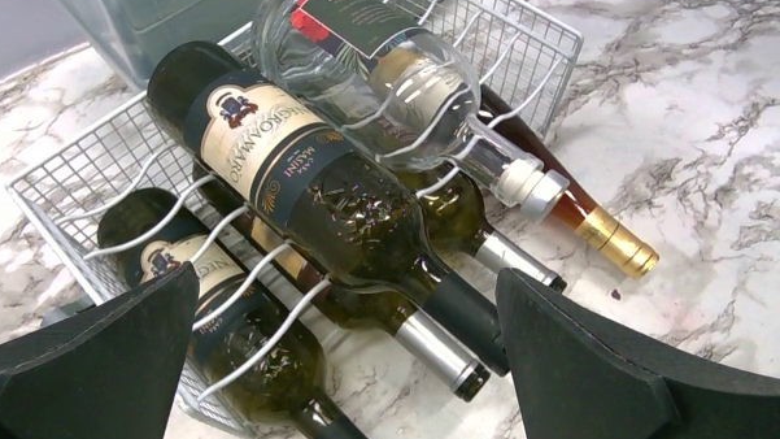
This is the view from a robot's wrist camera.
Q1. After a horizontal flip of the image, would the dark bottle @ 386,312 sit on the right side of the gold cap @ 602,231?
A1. Yes.

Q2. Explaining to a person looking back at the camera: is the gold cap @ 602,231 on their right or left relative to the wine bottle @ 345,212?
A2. Left.

